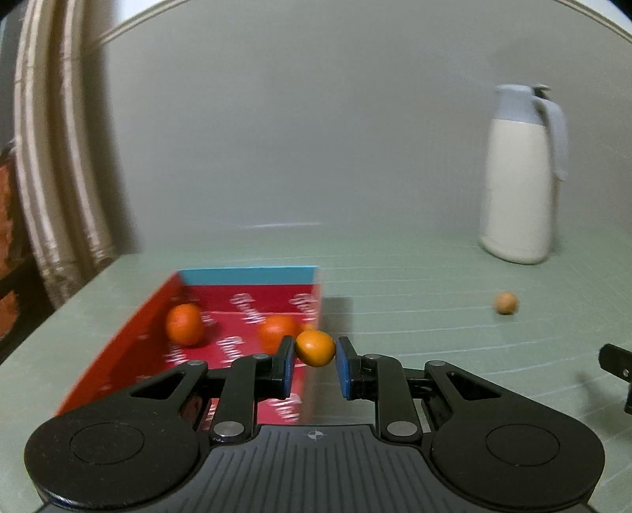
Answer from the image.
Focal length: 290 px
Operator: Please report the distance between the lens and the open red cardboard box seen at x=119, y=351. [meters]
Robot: Around 0.214 meters.
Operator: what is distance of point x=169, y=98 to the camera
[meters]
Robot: Looks like 0.467 meters.
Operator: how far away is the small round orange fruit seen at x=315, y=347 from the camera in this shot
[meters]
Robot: It's about 0.138 meters away.
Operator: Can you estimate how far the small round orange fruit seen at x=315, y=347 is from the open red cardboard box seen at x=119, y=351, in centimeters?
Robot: approx 19.3 centimeters
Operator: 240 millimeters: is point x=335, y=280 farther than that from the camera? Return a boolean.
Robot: true
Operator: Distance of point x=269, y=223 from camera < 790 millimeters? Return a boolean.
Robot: true
